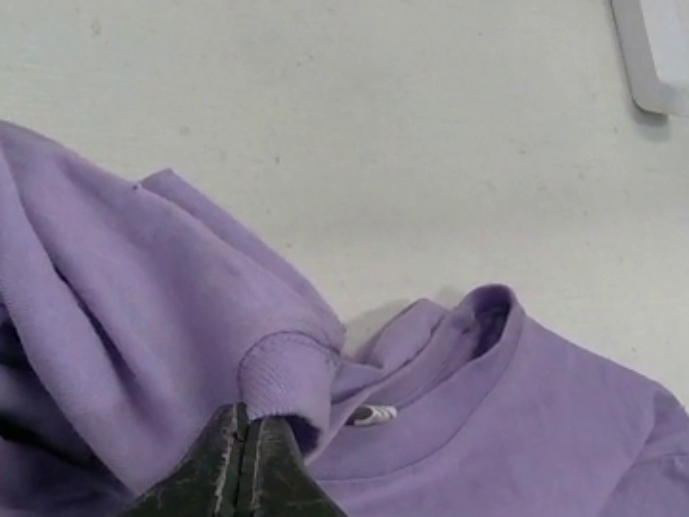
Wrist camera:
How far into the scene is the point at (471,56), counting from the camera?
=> 16.1 inches
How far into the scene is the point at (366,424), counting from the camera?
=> 9.9 inches
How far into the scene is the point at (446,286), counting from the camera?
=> 13.6 inches
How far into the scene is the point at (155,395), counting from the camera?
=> 7.0 inches
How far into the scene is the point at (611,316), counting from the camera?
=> 15.5 inches
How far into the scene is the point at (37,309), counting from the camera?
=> 7.1 inches
